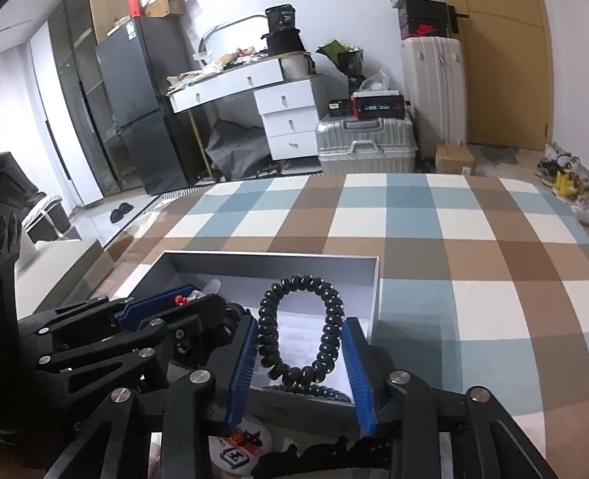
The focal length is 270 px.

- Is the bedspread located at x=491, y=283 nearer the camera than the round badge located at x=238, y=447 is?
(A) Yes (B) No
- B
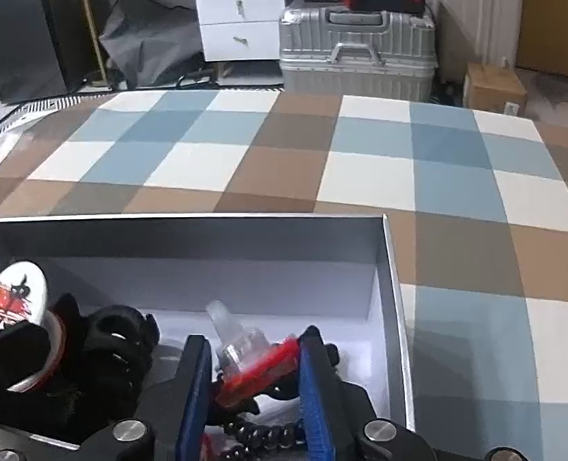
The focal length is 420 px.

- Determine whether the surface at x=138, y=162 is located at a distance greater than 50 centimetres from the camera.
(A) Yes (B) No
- B
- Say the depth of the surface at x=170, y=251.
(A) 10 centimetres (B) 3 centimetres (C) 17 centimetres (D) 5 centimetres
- C
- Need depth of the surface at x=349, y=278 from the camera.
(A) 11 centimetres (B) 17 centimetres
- B
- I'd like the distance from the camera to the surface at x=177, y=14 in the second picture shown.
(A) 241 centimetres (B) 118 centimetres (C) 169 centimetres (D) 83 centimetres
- C
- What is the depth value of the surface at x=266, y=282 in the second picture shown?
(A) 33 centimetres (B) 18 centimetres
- B
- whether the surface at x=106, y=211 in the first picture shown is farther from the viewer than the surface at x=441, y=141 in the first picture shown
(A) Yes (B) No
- A
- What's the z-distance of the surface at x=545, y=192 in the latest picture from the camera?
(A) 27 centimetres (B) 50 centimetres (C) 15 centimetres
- A
